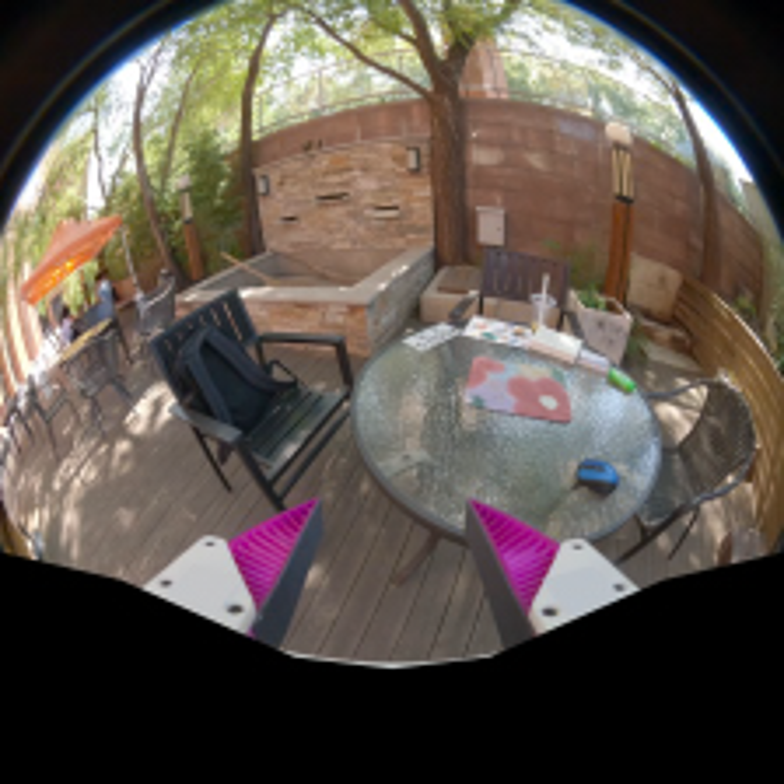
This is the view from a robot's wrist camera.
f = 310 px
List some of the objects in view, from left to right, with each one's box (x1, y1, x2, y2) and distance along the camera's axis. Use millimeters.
- wicker chair: [136, 276, 175, 364]; 2094 mm
- black armchair: [150, 290, 354, 511]; 1112 mm
- black backpack: [175, 326, 298, 434]; 1026 mm
- black armchair: [448, 248, 570, 329]; 1468 mm
- floral mouse pad: [466, 357, 570, 424]; 694 mm
- open book: [528, 326, 581, 364]; 809 mm
- clear plastic cup: [528, 294, 556, 329]; 870 mm
- potted plant: [570, 284, 634, 364]; 1702 mm
- blue computer mouse: [574, 458, 620, 494]; 458 mm
- green object: [609, 368, 637, 392]; 687 mm

